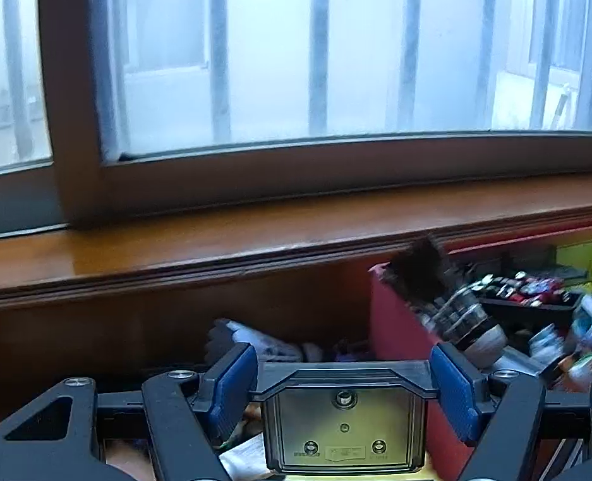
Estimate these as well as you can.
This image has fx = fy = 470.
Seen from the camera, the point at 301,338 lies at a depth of 0.358 meters.
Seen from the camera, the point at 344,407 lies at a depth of 0.117 meters.
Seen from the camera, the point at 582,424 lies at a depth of 0.083 meters.
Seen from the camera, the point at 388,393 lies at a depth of 0.118 meters.
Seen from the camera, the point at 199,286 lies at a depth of 0.323 meters.
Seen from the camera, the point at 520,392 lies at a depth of 0.090 meters.
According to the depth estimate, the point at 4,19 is 0.407 meters from the camera.
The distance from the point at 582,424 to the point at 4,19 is 0.577 meters.
